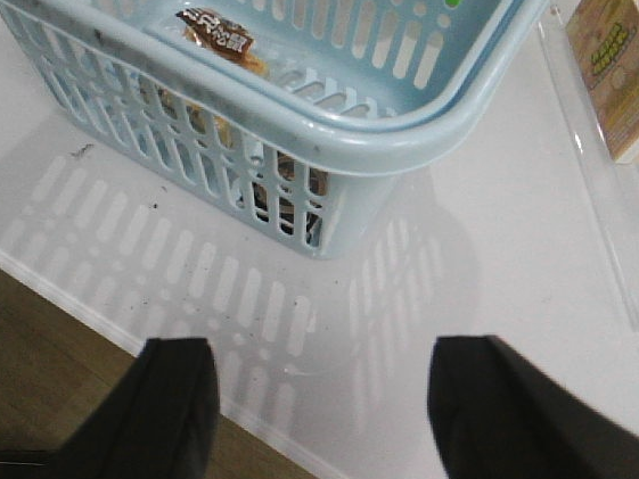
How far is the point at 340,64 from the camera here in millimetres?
468

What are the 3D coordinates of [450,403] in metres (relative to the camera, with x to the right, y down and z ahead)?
(0.023, 0.028, 0.098)

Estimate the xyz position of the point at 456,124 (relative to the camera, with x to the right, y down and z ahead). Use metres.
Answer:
(0.056, -0.047, 0.230)

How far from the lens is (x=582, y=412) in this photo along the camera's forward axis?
83 millimetres

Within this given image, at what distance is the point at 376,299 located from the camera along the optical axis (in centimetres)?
39.2

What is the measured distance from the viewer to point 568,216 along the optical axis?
1.435 feet

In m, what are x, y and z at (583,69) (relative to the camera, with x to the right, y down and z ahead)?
(0.231, -0.149, 0.496)

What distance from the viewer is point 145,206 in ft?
1.336

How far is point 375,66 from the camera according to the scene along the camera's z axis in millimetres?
453

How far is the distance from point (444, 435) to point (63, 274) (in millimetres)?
338

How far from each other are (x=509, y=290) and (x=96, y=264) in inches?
11.39

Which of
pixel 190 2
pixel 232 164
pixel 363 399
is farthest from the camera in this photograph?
pixel 190 2

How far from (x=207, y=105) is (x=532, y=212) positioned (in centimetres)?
29.2

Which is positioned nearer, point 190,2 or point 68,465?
point 68,465

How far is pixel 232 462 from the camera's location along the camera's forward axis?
3.266 feet

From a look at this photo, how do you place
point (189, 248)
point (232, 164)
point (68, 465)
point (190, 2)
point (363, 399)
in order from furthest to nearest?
1. point (190, 2)
2. point (189, 248)
3. point (363, 399)
4. point (232, 164)
5. point (68, 465)

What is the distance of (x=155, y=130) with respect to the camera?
0.368m

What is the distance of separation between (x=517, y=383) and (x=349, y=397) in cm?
27.8

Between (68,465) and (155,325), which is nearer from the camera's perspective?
(68,465)

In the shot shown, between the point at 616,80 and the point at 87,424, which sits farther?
the point at 616,80

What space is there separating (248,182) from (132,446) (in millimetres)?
264

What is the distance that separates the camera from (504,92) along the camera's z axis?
49.1cm

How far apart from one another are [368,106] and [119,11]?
0.214m
